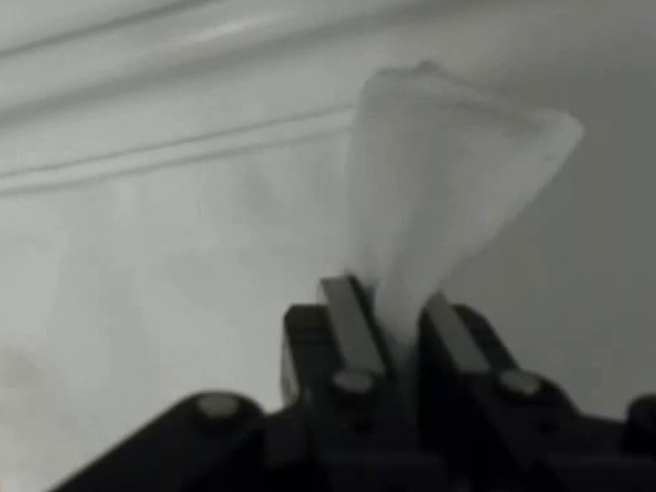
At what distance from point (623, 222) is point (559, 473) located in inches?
5.22

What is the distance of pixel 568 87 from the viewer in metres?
0.226

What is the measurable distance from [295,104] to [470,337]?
9.9 cm

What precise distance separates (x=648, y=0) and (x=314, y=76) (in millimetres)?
76

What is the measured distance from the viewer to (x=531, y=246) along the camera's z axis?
9.15 inches

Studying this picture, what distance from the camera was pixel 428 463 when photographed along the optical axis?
0.353ft

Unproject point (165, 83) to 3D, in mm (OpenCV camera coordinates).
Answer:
(-40, -40, 228)

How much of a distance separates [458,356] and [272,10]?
0.325 ft

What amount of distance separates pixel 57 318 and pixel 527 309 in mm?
120

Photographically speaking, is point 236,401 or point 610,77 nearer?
point 236,401

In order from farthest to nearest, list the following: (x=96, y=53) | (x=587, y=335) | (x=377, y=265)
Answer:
1. (x=587, y=335)
2. (x=96, y=53)
3. (x=377, y=265)

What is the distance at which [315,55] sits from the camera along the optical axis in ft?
0.749

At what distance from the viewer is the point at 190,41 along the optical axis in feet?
0.697

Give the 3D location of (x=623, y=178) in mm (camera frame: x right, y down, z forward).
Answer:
(67, -16, 228)

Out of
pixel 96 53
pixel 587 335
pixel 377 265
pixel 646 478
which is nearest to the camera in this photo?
pixel 646 478

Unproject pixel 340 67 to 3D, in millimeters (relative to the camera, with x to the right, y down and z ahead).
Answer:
(3, -43, 229)

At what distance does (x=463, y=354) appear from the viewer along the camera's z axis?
0.146 metres

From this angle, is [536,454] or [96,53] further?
[96,53]

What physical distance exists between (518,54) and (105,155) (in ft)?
0.339

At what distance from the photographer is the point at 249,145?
0.234 m

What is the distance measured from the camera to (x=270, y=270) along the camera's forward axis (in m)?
0.239

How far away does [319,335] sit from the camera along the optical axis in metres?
0.154

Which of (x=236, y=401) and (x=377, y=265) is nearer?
(x=236, y=401)
